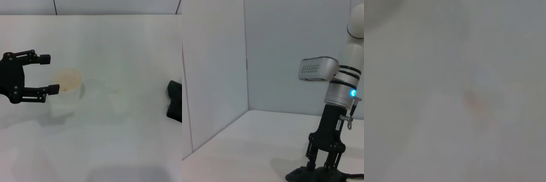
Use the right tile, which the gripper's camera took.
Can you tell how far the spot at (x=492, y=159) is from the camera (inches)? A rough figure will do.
11in, roughly.

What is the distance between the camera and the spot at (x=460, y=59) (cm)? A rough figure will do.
32cm from the camera.

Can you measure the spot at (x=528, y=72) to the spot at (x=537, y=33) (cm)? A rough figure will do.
About 3cm, straight-line.

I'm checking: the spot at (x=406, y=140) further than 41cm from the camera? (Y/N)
N

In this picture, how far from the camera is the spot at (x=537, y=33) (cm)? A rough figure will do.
I'd say 31cm.

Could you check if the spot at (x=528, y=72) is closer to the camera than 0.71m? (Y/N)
Y

